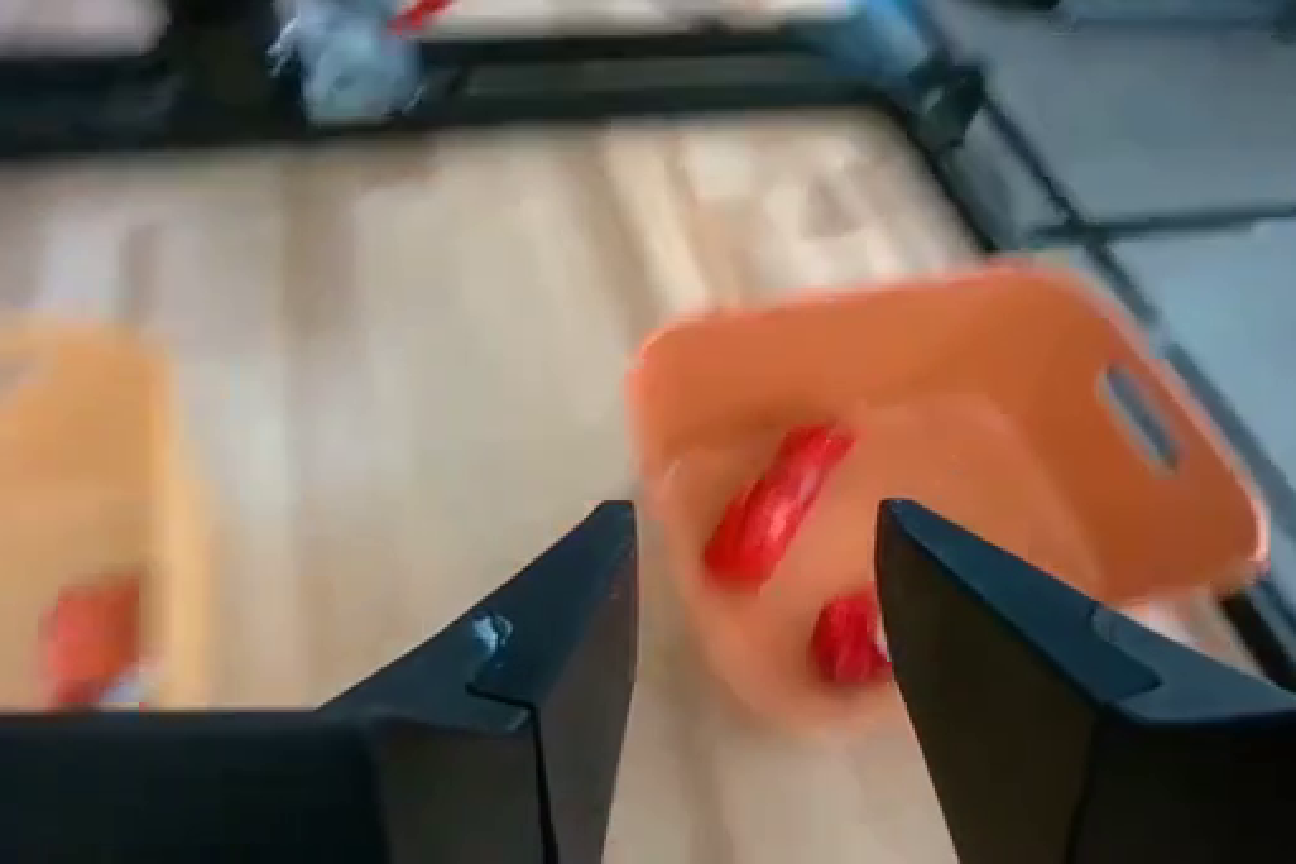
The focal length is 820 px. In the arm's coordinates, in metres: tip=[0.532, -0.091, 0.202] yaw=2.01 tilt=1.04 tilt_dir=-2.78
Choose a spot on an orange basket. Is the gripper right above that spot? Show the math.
Orange basket: at (958, 461)
Going straight down, the gripper lands at: (655, 842)
Offset right in the image ≈ 0.129 m
Offset up in the image ≈ 0.154 m
Image right, in the arm's axes = (cos(yaw), sin(yaw)) = (cos(2.01), sin(2.01)) = (-0.425, 0.905)
Image up, in the arm's axes = (-sin(yaw), cos(yaw)) = (-0.905, -0.425)
Move = offset right × image right + offset up × image up = 0.129 × (-0.425, 0.905) + 0.154 × (-0.905, -0.425) = (-0.194, 0.051) m
New position = tip + move = (0.532, -0.091) + (-0.194, 0.051) = (0.338, -0.040) m
Length of the move = √((-0.194)² + 0.051²) = 0.201 m
Lined up (within 0.02 m)? 0.201 ≥ 0.02, so no
